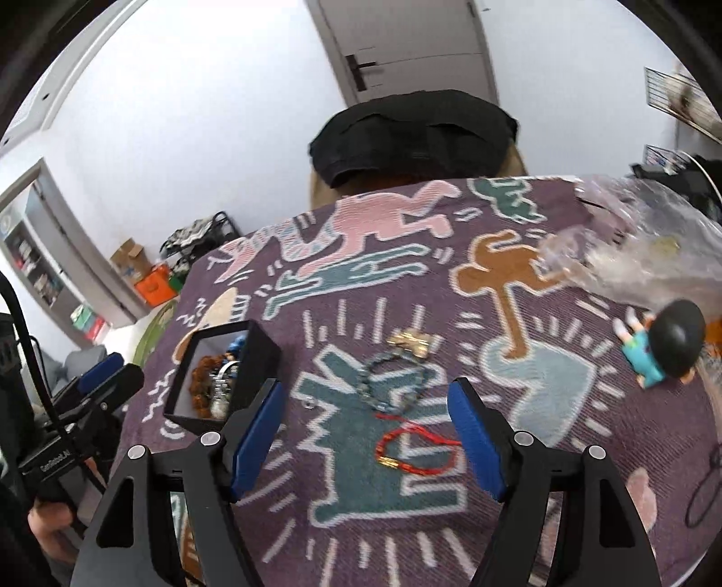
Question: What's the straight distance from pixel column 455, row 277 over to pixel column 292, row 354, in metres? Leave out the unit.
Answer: 0.204

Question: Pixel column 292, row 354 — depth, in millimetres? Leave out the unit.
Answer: 303

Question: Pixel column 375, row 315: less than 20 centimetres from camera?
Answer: No.

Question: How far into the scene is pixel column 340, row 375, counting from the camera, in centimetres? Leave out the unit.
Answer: 26.7

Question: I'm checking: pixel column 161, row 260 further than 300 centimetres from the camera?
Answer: No.

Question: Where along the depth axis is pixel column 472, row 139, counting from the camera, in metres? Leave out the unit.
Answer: 0.466

